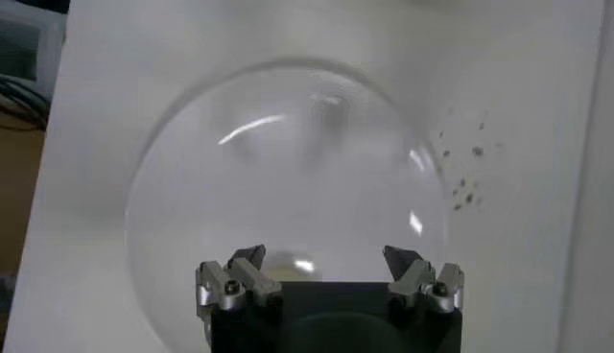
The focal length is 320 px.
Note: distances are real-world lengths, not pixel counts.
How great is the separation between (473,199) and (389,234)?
115 millimetres

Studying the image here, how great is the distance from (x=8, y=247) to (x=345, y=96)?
1.107m

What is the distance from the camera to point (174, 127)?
0.957 ft

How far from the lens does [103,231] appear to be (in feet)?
0.987

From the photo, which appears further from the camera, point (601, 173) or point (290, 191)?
point (601, 173)

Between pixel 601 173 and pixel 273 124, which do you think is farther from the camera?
pixel 601 173

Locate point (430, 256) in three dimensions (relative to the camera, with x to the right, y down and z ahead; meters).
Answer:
(0.133, 0.088, 0.349)

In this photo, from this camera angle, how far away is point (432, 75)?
360 mm

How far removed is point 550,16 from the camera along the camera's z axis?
0.386m

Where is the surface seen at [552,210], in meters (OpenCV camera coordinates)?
(0.304, 0.041, 0.392)

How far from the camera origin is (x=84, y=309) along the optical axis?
0.977ft

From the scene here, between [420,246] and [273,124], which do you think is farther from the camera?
[420,246]

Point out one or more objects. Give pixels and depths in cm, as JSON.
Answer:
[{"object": "plate", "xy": [289, 221], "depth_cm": 33.2}]

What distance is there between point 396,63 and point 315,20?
0.334 ft

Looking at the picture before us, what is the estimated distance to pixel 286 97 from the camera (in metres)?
0.316

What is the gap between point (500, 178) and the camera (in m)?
0.378

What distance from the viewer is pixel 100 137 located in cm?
30.0

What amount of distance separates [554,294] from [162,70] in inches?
20.83
